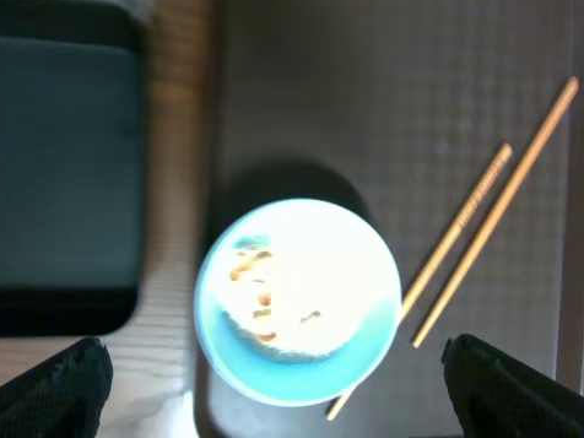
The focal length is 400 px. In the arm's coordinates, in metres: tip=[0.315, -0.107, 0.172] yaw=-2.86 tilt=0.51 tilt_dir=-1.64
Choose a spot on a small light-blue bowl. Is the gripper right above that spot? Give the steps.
Small light-blue bowl: at (280, 383)
Where the gripper would land: (224, 273)
Gap right in the image: about 0.035 m
Gap up in the image: about -0.067 m
Image right, in the arm's axes = (cos(yaw), sin(yaw)) = (cos(-2.86), sin(-2.86)) = (-0.961, -0.278)
Image up, in the arm's axes = (-sin(yaw), cos(yaw)) = (0.278, -0.961)
Move = gap right * image right + gap up * image up = 0.035 * (-0.961, -0.278) + (-0.067) * (0.278, -0.961) = (-0.052, 0.055) m
New position = tip + move = (0.315, -0.107) + (-0.052, 0.055) = (0.263, -0.052) m
Distance to move = sqrt((-0.052)^2 + 0.055^2) = 0.076 m
Lined up (within 0.02 m)? 0.076 >= 0.02, so no
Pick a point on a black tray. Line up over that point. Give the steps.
Black tray: at (378, 88)
Where the gripper would land: (224, 273)
Gap right in the image: about 0.109 m
Gap up in the image: about 0.130 m
Image right, in the arm's axes = (cos(yaw), sin(yaw)) = (cos(-2.86), sin(-2.86)) = (-0.961, -0.278)
Image up, in the arm's axes = (-sin(yaw), cos(yaw)) = (0.278, -0.961)
Move = gap right * image right + gap up * image up = 0.109 * (-0.961, -0.278) + 0.130 * (0.278, -0.961) = (-0.069, -0.155) m
New position = tip + move = (0.315, -0.107) + (-0.069, -0.155) = (0.246, -0.262) m
Distance to move = sqrt((-0.069)^2 + (-0.155)^2) = 0.170 m
Lined up already (within 0.02 m)? 0.170 >= 0.02, so no
